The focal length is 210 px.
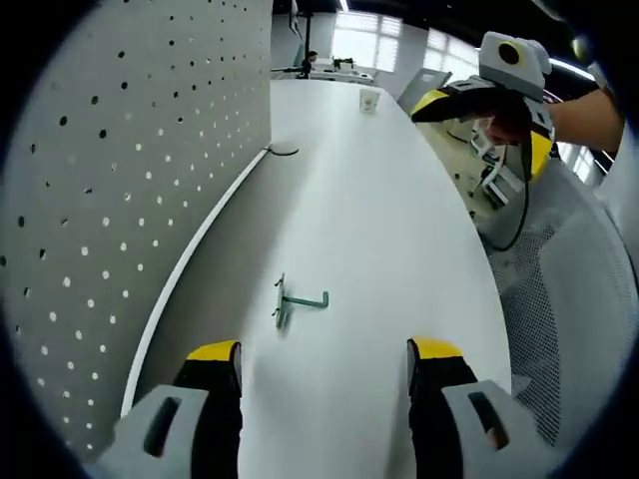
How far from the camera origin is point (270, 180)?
0.29m

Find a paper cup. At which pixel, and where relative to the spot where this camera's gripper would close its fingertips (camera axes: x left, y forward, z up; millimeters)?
(369, 100), offset (-159, 444, 527)

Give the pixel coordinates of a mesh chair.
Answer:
(559,299)

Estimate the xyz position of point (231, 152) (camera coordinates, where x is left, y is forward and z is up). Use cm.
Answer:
(11.7, 23.5, 11.8)

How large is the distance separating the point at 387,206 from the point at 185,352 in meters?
0.28

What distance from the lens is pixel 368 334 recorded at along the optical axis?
0.16 metres

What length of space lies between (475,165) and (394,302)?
3.33 m

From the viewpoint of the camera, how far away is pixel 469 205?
5.238 ft

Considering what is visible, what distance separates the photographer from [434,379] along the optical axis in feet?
0.21

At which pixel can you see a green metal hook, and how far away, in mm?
(296, 302), 164 mm

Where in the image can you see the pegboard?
(110, 200)

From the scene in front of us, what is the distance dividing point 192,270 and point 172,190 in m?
0.08

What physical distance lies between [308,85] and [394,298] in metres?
1.39

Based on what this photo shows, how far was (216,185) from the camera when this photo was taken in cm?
22.2

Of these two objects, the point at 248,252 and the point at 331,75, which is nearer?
the point at 248,252

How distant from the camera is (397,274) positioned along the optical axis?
0.20m

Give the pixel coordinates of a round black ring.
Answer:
(284, 151)

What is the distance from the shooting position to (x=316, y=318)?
0.17 metres

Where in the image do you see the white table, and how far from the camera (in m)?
(399, 259), 0.209 m

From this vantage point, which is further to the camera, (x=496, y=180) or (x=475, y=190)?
(x=475, y=190)

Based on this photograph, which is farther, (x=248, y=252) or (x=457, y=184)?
(x=457, y=184)

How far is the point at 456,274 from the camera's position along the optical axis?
0.20 metres

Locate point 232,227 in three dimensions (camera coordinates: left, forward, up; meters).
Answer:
(0.103, 0.224, 0.020)
